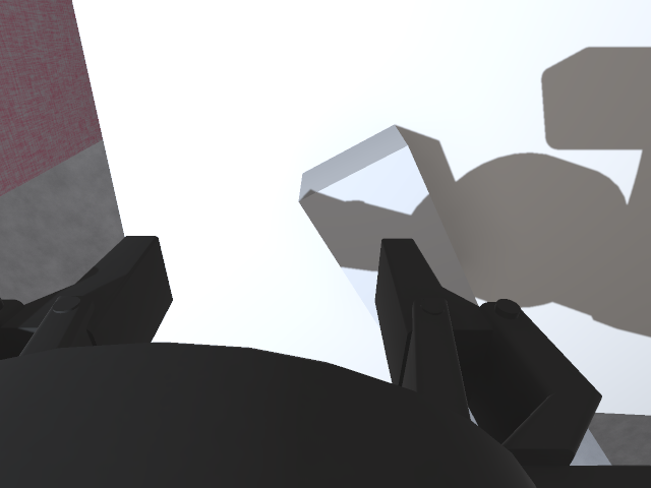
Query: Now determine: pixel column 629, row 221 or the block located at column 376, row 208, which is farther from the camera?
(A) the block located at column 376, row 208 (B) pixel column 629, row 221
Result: (B)
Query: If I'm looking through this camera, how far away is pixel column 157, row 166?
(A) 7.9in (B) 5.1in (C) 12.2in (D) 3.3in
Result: (A)
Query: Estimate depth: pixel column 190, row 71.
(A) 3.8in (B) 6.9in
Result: (B)
